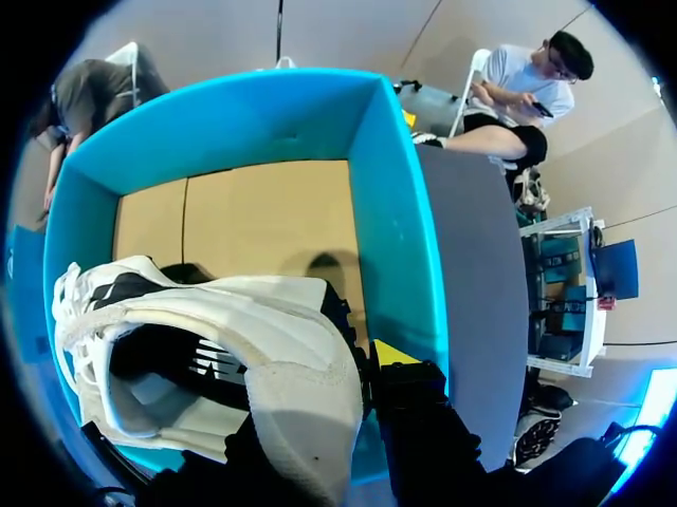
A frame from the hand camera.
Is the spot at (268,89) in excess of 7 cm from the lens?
yep
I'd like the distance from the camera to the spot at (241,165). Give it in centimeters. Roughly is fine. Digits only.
23
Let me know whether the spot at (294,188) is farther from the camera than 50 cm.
nope
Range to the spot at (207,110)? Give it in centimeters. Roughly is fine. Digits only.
13
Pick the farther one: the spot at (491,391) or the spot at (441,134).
spot at (441,134)
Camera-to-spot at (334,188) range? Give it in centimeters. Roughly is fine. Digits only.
25
